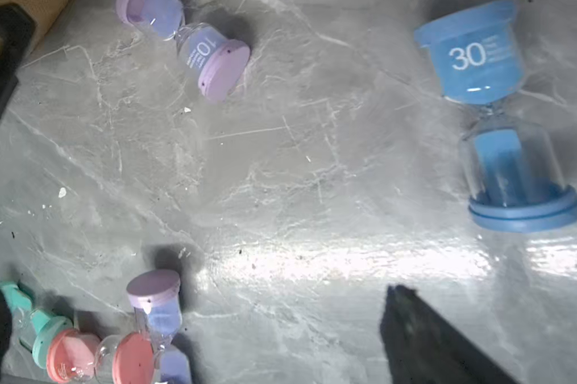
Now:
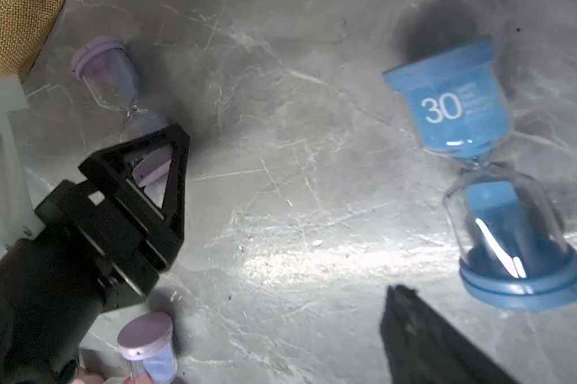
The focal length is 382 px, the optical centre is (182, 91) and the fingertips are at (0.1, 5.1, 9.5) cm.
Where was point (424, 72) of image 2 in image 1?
[453, 25]
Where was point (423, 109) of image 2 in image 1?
[450, 58]
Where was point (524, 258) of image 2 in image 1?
[526, 190]
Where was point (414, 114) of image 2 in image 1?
[440, 65]
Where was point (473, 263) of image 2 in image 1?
[480, 199]
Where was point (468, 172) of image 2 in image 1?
[479, 122]
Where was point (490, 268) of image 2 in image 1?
[496, 200]
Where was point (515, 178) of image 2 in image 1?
[520, 126]
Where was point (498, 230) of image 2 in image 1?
[503, 168]
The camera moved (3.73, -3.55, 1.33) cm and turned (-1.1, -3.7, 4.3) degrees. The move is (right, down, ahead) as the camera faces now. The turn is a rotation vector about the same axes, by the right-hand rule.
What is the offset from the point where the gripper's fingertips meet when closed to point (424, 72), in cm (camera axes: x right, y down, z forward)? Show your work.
Match in image 1: (453, 25)
Lens distortion: small
With the camera's turn undone = (453, 25) rotated by (1.1, 3.7, -4.3) degrees = (487, -8)
Disparity in y = -8 − 72 = -80 px
Pixels from centre = -8 − 91 = -99 px
Depth = (focal length × move down − pixels from centre × move ahead) ÷ disparity = (382 × (-3.55) − (-99) × 1.33) ÷ (-80) = (-1356.1 − (-131.67)) ÷ (-80) = -1224.43 ÷ (-80) = 15.3 cm
Right of the camera = (x − centre x) × depth ÷ focal length = (424 − 182) × 15.3 ÷ 382 = 9.7 cm
Down from the camera = (y − centre y) × depth ÷ focal length = (72 − 91) × 15.3 ÷ 382 = -0.8 cm
From the fingertips = (right, down, depth) − fingertips = (9.7, -0.8, 15.3) − (0.1, 5.1, 9.5) = (9.6, -5.9, 5.8) cm
Would closing now pinch that exact spot? no
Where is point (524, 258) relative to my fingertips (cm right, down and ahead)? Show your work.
Match in image 1: (526, 190)
Lens distortion: small
With the camera's turn undone = (526, 190) rotated by (1.1, 3.7, -4.3) degrees = (579, 160)
Disparity in y = 160 − 258 = -98 px
Pixels from centre = 160 − 91 = 69 px
Depth = (focal length × move down − pixels from centre × move ahead) ÷ disparity = (382 × (-3.55) − 69 × 1.33) ÷ (-98) = (-1356.1 − 91.77) ÷ (-98) = -1447.87 ÷ (-98) = 14.8 cm
Right of the camera ≈ 13.3 cm
Down from the camera ≈ 6.1 cm
From the fingertips = (right, down, depth) − fingertips = (13.3, 6.1, 14.8) − (0.1, 5.1, 9.5) = (13.2, 1.0, 5.3) cm
Would closing now pinch that exact spot? no
